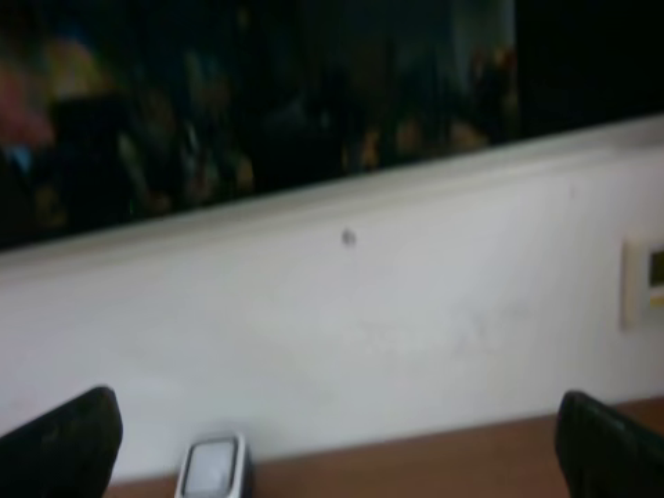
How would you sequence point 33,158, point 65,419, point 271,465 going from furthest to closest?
point 271,465, point 33,158, point 65,419

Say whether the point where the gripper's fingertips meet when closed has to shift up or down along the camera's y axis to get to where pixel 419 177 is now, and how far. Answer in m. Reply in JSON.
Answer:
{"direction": "up", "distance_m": 0.121}

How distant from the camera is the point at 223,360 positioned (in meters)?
0.642

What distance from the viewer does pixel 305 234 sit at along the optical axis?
1.865 feet

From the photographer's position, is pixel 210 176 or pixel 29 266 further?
pixel 29 266

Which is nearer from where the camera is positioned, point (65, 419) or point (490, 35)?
point (65, 419)

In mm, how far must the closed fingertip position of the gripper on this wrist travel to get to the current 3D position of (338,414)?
618

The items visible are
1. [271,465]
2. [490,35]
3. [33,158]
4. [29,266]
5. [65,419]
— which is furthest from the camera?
[271,465]

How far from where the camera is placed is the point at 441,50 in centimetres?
49.8

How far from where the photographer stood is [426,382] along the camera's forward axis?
650 millimetres

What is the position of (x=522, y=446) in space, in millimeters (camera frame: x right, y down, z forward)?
(268, 278, 626)

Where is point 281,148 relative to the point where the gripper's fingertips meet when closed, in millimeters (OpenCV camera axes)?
(-61, -155, 447)

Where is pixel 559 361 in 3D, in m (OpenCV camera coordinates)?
(0.324, 0.161, 0.633)

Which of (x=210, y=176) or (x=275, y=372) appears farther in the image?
(x=275, y=372)

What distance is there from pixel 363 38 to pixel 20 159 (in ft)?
1.450

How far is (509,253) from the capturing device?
0.573 meters

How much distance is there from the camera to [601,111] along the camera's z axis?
51.6cm

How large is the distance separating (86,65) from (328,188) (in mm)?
312

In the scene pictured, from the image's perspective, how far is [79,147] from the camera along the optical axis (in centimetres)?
54.7

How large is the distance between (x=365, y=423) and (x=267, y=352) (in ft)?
0.628

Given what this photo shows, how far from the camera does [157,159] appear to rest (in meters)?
0.550

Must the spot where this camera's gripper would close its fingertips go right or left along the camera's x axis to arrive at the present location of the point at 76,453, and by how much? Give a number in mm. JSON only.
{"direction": "left", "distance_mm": 46}

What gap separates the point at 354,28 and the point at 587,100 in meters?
0.280

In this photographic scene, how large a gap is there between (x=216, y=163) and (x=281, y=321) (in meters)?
0.226

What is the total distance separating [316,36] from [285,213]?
207 millimetres

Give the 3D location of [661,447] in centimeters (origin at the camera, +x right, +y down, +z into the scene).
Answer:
(5.0, 3.0, 6.7)

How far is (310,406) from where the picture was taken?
2.195ft
